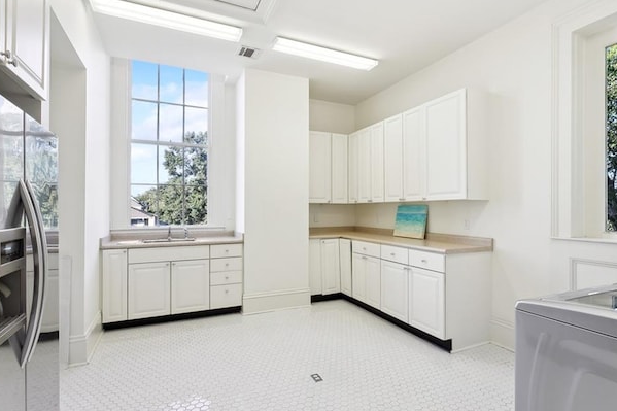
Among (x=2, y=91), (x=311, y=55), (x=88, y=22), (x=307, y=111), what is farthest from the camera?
(x=307, y=111)

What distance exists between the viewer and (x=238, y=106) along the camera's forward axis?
166 inches

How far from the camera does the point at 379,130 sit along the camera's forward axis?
13.6 ft

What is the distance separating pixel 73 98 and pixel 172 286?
207 cm

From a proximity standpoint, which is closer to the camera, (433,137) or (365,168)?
(433,137)

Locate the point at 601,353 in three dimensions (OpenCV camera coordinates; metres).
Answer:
(0.60, 0.30, 0.64)

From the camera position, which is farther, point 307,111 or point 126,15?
point 307,111

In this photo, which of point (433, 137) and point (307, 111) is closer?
point (433, 137)

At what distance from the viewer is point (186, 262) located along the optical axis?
3.68 meters

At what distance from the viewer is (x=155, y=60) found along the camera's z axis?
367 centimetres

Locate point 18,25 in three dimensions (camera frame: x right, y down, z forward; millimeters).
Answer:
(-1246, -775, 1394)

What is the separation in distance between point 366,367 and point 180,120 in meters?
3.73

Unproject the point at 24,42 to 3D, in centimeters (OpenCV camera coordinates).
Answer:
(-127, -73, 146)

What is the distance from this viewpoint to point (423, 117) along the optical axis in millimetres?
3408

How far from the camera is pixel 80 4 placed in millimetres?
2544

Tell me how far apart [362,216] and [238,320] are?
97.9 inches

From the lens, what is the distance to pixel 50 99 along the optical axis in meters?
2.58

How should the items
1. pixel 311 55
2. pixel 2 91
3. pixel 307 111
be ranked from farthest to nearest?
pixel 307 111, pixel 311 55, pixel 2 91

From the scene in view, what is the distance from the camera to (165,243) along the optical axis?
3601mm

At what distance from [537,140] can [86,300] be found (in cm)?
407

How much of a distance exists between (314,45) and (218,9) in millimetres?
1031

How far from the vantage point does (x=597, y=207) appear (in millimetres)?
2442

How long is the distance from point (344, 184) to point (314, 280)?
147 cm
